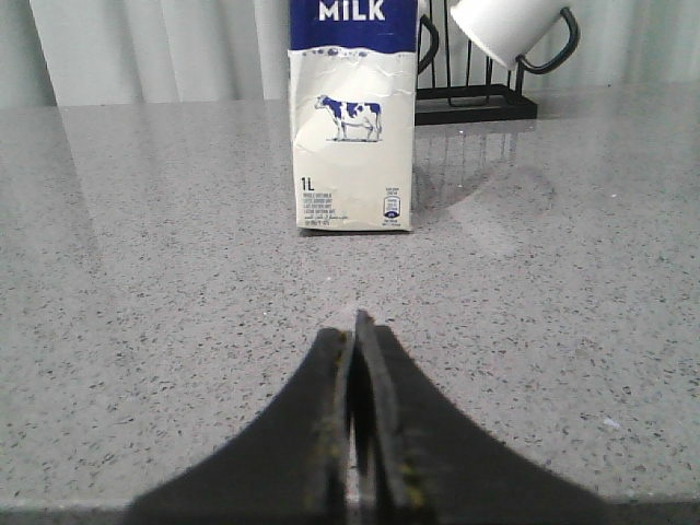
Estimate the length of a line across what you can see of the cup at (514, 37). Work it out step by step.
True size ~ 10.4 cm
Edge pixels: (469, 37), (579, 37)
Apparent size = 579 - 469 = 110 px
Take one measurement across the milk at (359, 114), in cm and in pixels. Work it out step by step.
True size ~ 7.0 cm
Edge pixels: (291, 113), (412, 116)
Apparent size = sqrt((412 - 291)**2 + (116 - 113)**2) = 121 px
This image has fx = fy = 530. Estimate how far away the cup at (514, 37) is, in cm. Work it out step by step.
Depth = focal length * true size / apparent size = 530 * 10.4 / 110 = 50.1 cm
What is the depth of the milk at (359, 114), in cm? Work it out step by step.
Depth = focal length * true size / apparent size = 530 * 7.0 / 121 = 30.7 cm
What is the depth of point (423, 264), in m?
0.309
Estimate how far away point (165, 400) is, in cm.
21.7
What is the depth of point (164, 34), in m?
0.717
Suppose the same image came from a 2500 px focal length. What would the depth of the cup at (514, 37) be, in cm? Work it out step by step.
Depth = focal length * true size / apparent size = 2500 * 10.4 / 110 = 236.4 cm
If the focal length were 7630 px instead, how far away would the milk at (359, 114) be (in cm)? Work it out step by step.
Depth = focal length * true size / apparent size = 7630 * 7.0 / 121 = 441.4 cm
